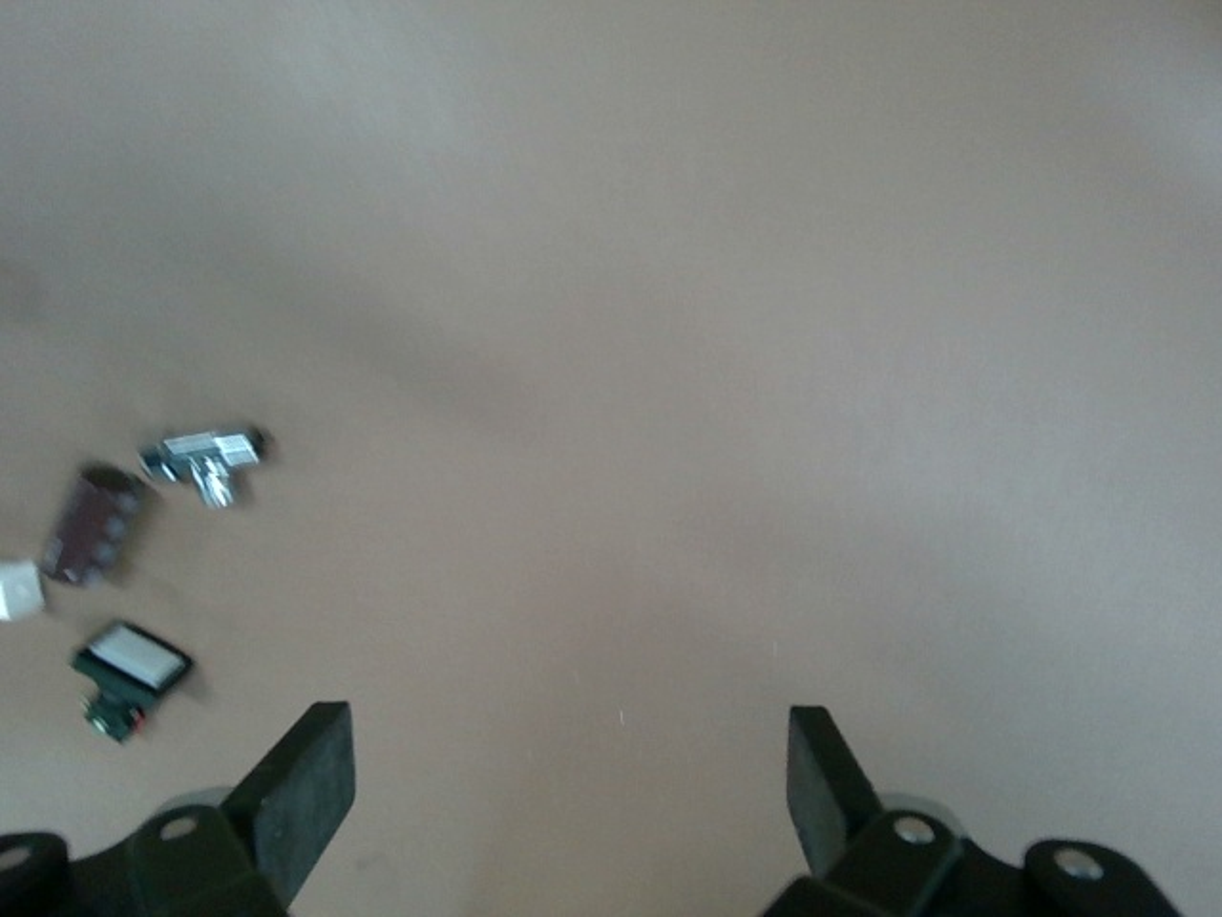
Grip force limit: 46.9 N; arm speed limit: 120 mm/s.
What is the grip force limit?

46.9 N

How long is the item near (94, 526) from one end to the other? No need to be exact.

7cm

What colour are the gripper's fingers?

Black

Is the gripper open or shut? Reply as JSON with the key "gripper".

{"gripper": "open"}

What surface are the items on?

They are on a plain, smooth beige surface.

